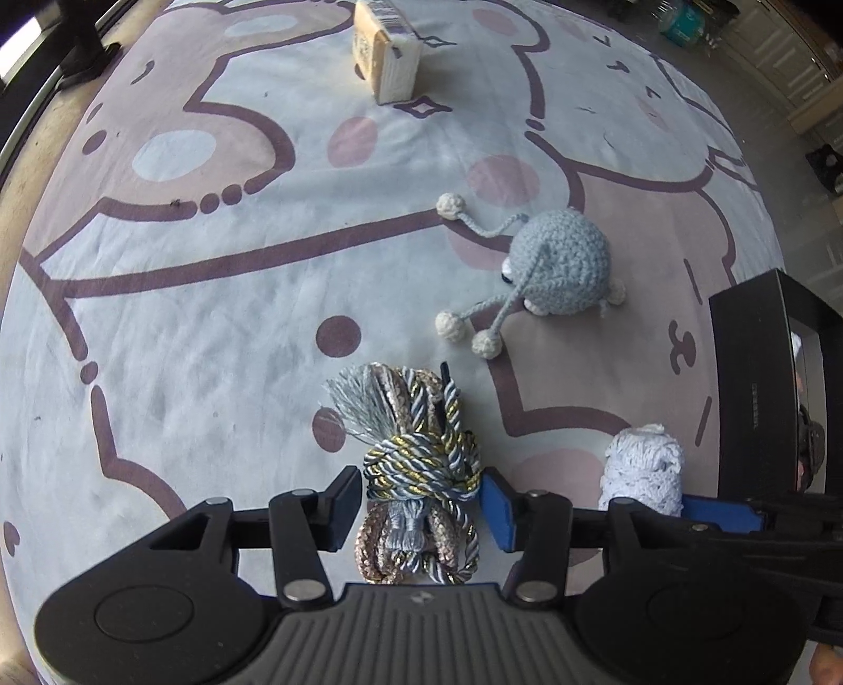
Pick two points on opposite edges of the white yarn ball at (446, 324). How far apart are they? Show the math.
Actual size ≈ 1.6 cm
Edge pixels: (436, 315), (461, 338)
Size in pixels = √((461 − 436)² + (338 − 315)²) = 34 px
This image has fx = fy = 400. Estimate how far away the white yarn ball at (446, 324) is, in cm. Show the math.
Depth = focal length × actual size / size in pixels = 400 × 1.6 / 34 = 18.8 cm
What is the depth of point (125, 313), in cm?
16.6
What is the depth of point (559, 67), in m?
0.251
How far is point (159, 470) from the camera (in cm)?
15.9
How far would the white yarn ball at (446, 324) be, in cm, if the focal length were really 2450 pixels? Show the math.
Depth = focal length × actual size / size in pixels = 2450 × 1.6 / 34 = 115.3 cm
